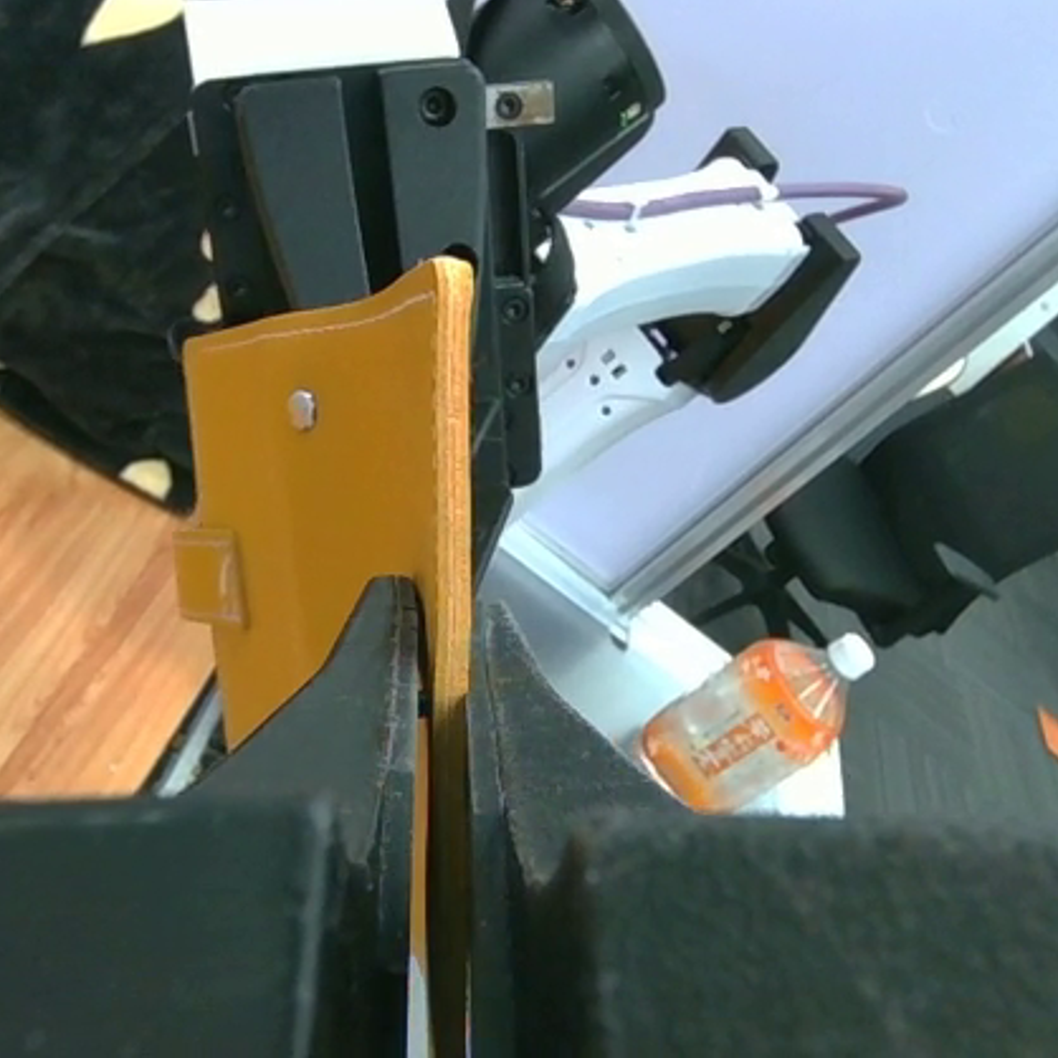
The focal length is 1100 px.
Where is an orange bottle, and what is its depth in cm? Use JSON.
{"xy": [753, 727], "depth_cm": 84.0}
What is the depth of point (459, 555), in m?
0.120
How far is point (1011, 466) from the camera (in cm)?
251.8
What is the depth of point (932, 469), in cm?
265.2
